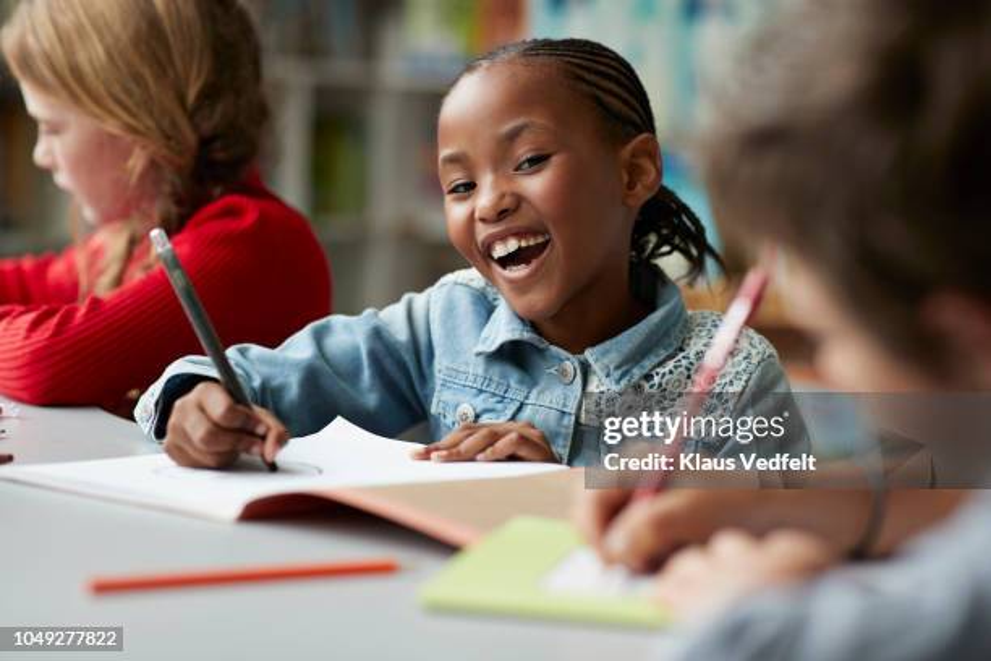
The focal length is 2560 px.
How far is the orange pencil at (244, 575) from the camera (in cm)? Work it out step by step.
Edges: (86, 586), (399, 563)
Real size across the view ≈ 17.5 cm
Size in the image = √((399 − 86)² + (586 − 563)²) = 314 px
Distance = focal length × real size ÷ size in the image = 2560 × 17.5 ÷ 314 = 142.7 cm
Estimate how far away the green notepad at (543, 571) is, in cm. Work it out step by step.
Edges: (420, 596), (668, 618)
Real size across the view ≈ 13.4 cm
Size in the image = √((668 − 420)² + (618 − 596)²) = 249 px
Distance = focal length × real size ÷ size in the image = 2560 × 13.4 ÷ 249 = 137.8 cm
